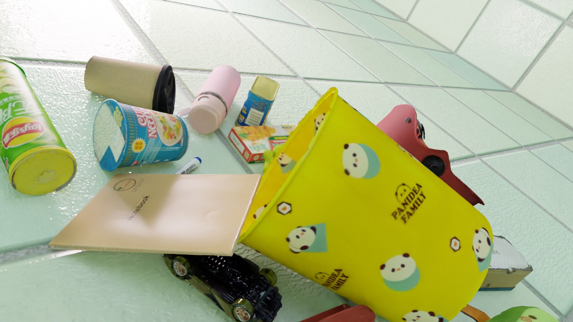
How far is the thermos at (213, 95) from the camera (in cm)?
79.0
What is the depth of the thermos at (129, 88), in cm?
69.7
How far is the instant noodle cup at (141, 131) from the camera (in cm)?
59.4
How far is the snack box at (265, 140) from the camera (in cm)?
77.8
